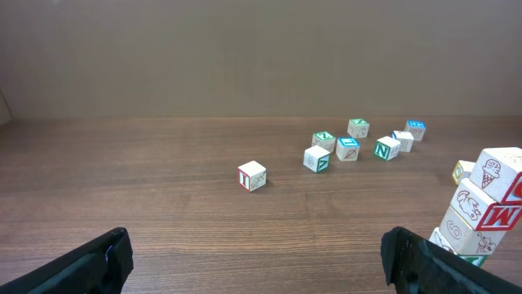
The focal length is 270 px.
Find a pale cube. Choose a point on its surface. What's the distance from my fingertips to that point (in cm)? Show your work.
Where the fingertips would meet: pixel (259, 241), depth ≈ 9.5 cm
Pale cube: pixel (495, 175), depth ≈ 19.9 cm
Forward = object depth − fingertip depth = 19.9 − 9.5 = 10.4 cm
Right of the fingertips ≈ 17.8 cm
Down from the fingertips ≈ -1.3 cm
Straight-line distance = √(forward² + right² + down²) = √(10.4² + 17.8² + (-1.3)²) = 20.7 cm
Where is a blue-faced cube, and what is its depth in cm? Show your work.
Position in the image: (347, 151)
Opposite edges: (336, 149), (359, 149)
Apparent size = 359 − 336 = 23 px
Real size ≈ 3.8 cm
Distance = focal length × real size / apparent size = 270 × 3.8 / 23 = 44.6 cm
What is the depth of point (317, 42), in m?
0.553
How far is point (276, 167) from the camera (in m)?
0.443
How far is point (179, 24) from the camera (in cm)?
52.4
